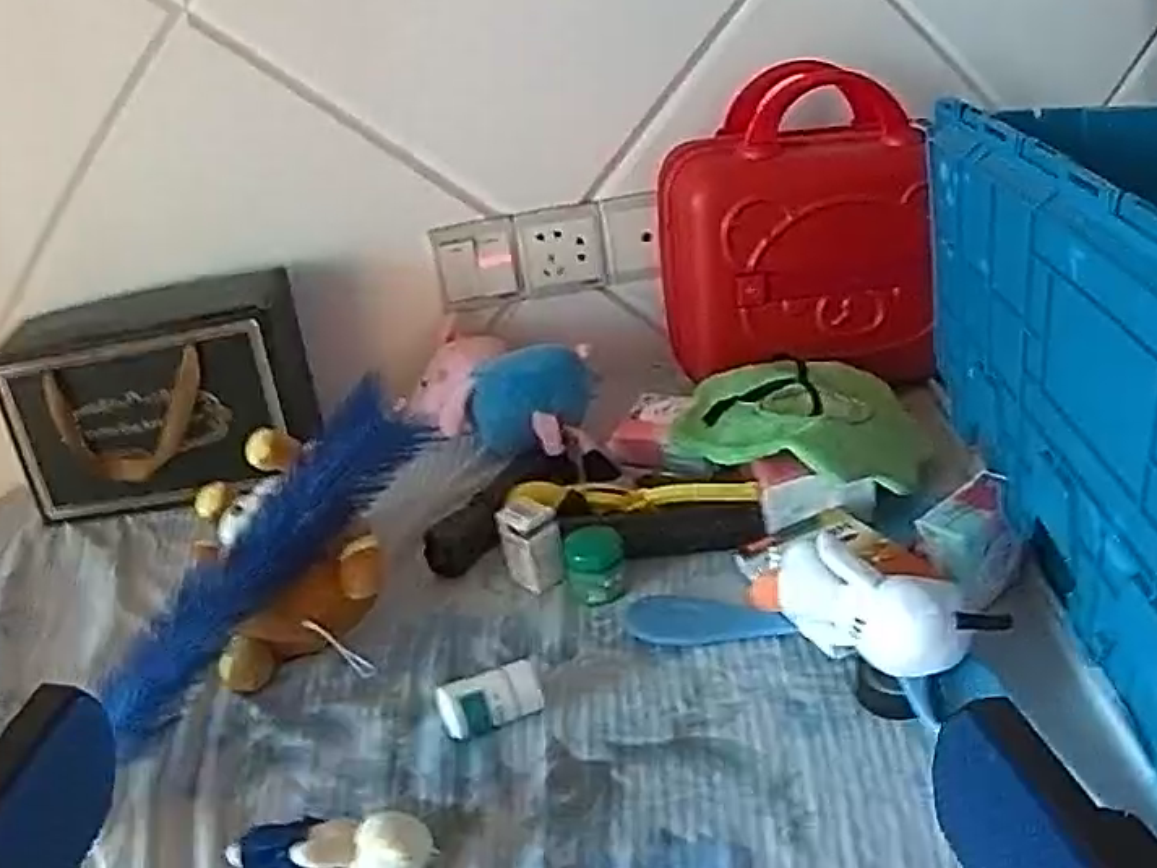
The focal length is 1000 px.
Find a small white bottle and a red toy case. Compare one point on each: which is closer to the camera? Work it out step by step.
Small white bottle: at (492, 698), depth ≈ 59.4 cm
Red toy case: at (795, 257), depth ≈ 83.5 cm
Compare the depths: 59.4 < 83.5
Answer: small white bottle
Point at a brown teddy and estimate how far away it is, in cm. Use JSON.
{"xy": [305, 597], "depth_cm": 64.7}
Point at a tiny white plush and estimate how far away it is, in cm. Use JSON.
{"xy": [362, 852], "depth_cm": 48.3}
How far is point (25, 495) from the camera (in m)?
0.97
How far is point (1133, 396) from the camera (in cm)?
39.4
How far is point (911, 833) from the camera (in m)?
0.48
